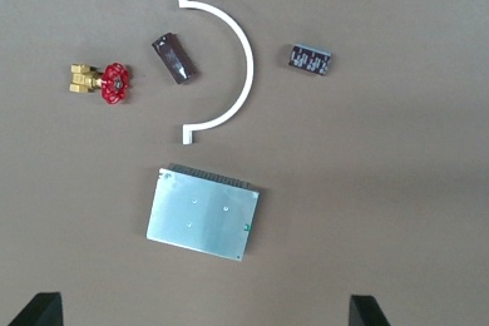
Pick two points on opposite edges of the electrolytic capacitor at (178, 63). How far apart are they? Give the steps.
True size ≈ 6.7 cm
Endpoints: (161, 36), (190, 81)
Apparent size = √((190 − 161)² + (81 − 36)²) = 54 px
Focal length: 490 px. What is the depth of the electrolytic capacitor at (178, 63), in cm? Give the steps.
Depth = focal length × true size / apparent size = 490 × 6.7 / 54 = 60.8 cm
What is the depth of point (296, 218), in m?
0.66
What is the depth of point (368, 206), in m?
0.65
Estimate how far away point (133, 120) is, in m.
0.65
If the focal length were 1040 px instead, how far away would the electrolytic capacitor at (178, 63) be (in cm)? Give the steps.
Depth = focal length × true size / apparent size = 1040 × 6.7 / 54 = 129.0 cm
